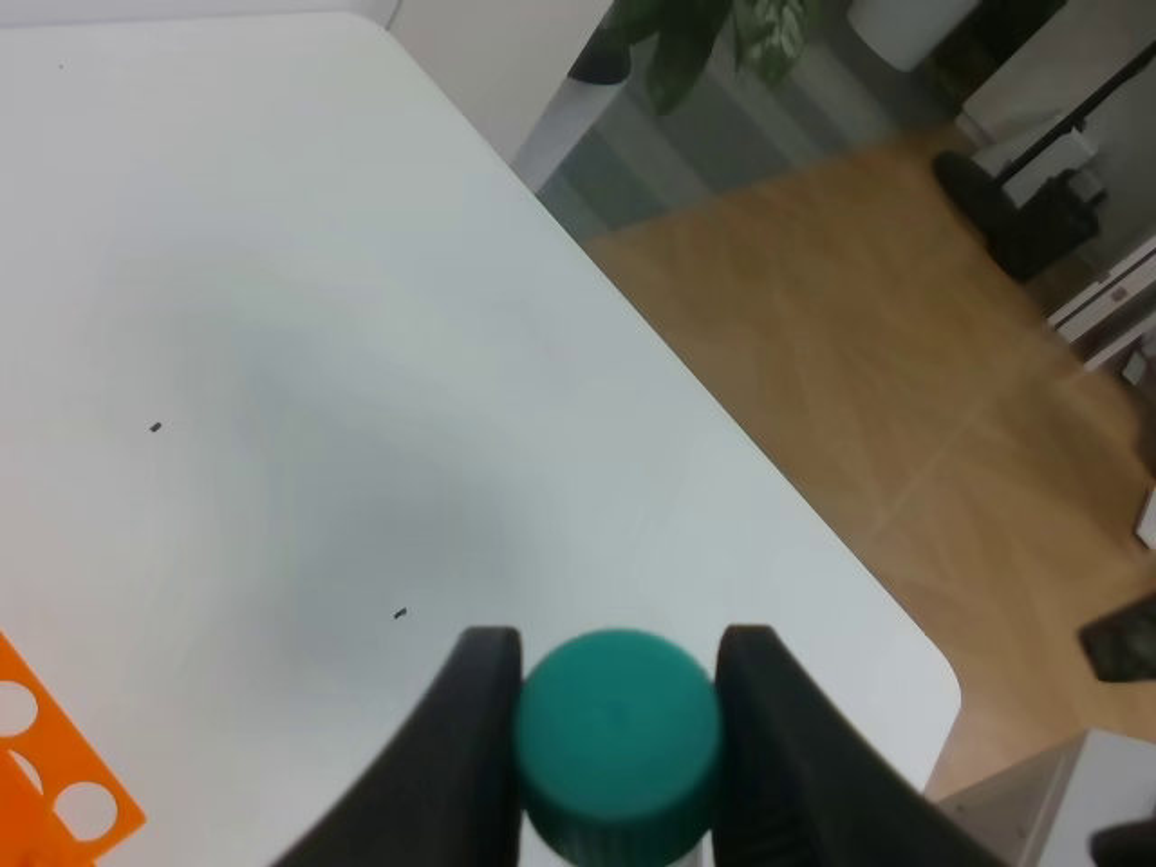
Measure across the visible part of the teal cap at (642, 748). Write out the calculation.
Actual size ≈ 1.9 cm
Opposite edges: (515, 748), (721, 748)
Size in the image = 721 - 515 = 206 px
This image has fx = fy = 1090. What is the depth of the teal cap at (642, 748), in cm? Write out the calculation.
Depth = focal length × actual size / size in the image = 1090 × 1.9 / 206 = 10.1 cm
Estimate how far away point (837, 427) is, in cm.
244.7
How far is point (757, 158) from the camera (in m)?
2.91
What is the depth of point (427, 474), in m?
0.50
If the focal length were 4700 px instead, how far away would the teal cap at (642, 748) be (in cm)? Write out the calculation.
Depth = focal length × actual size / size in the image = 4700 × 1.9 / 206 = 43.3 cm
